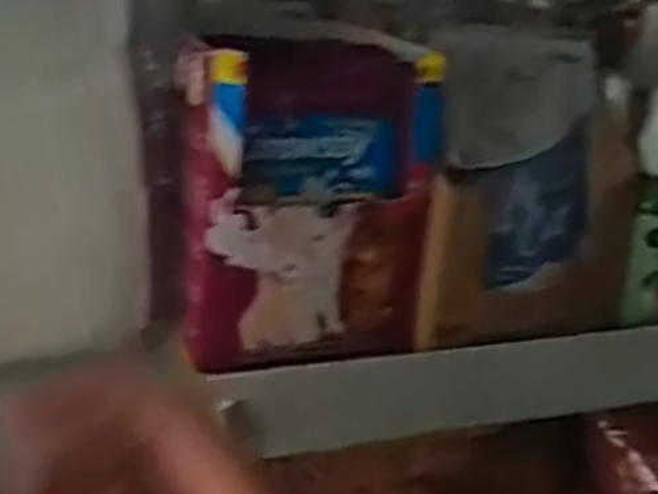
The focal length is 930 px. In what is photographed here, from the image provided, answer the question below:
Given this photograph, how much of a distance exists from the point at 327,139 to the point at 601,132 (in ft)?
0.43

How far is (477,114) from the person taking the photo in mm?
383

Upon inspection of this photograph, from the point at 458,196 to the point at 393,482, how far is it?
240 mm

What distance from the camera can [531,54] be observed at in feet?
1.26

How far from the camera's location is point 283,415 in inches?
13.85

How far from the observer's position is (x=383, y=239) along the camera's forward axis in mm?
362

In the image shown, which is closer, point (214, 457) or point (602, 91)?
point (214, 457)

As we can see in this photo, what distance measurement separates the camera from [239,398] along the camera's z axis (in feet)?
1.13

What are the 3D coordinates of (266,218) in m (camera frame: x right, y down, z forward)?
(-0.023, -0.010, 0.336)

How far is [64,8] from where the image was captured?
33.6 centimetres

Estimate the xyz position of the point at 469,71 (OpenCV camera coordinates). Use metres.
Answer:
(0.056, -0.070, 0.375)

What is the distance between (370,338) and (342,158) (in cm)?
7.5

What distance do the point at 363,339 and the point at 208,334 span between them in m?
0.06

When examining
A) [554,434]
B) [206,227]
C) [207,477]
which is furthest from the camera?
[554,434]

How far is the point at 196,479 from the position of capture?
0.22m

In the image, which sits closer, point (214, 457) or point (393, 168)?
point (214, 457)

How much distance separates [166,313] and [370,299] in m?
0.08

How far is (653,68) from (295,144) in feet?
0.72

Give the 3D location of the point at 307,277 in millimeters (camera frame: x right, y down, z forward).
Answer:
(-8, 11, 354)

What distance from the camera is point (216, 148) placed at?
1.061ft

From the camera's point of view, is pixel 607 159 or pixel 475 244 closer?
pixel 475 244

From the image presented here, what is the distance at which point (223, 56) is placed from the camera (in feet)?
1.03

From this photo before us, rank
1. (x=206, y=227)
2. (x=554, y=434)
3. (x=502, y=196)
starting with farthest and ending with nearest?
(x=554, y=434)
(x=502, y=196)
(x=206, y=227)
